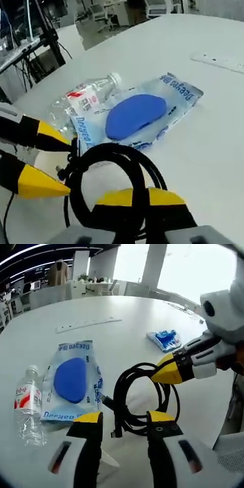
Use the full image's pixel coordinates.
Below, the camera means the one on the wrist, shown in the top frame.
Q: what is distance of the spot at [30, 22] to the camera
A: 41.2 centimeters
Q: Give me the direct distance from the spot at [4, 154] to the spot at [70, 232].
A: 9.8 centimeters
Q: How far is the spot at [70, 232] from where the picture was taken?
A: 5.4 centimeters
